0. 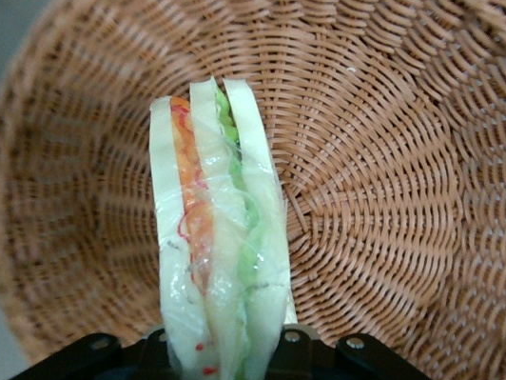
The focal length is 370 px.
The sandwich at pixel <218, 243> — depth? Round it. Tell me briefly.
Roughly 13 centimeters from the viewpoint.
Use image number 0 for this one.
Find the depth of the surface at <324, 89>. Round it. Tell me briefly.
The depth is 20 centimeters.
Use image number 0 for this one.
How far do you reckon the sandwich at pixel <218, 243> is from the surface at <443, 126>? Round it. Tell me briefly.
Roughly 15 centimeters in a straight line.
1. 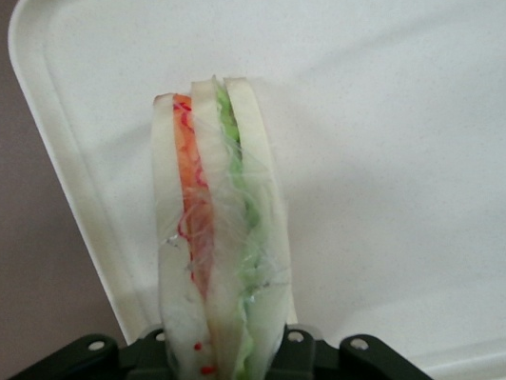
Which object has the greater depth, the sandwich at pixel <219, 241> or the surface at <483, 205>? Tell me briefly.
The surface at <483, 205> is further away.
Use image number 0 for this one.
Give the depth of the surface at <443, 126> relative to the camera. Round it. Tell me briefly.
Roughly 20 centimeters.
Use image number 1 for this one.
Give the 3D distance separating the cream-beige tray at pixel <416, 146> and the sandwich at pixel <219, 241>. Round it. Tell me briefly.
Roughly 12 centimeters.
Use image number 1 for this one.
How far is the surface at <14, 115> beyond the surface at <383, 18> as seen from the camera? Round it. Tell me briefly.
The surface at <14, 115> sits 3 centimeters further back.
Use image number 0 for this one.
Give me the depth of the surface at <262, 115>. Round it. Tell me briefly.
Estimated at 21 centimeters.
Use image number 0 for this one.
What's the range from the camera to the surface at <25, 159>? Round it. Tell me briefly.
Its depth is about 19 centimeters.
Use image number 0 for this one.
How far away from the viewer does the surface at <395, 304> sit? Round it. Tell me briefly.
Its depth is about 21 centimeters.
